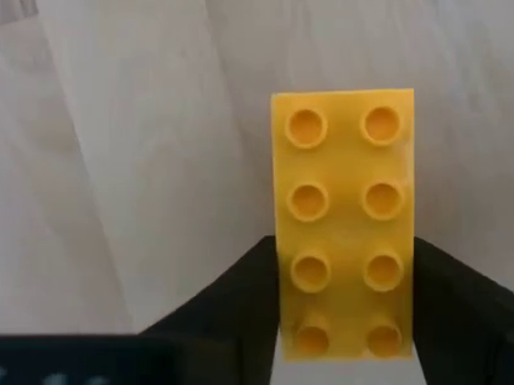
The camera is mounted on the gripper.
Query: So how long's the block?
[A] 0.061 meters
[B] 0.028 meters
[C] 0.041 meters
[D] 0.091 meters
Result: [A] 0.061 meters
Query: Looking at the block, how wide is it?
[A] 0.045 meters
[B] 0.066 meters
[C] 0.031 meters
Result: [C] 0.031 meters
Query: Please report the distance between the lens and the block.
[A] 0.089 meters
[B] 0.023 meters
[C] 0.045 meters
Result: [A] 0.089 meters
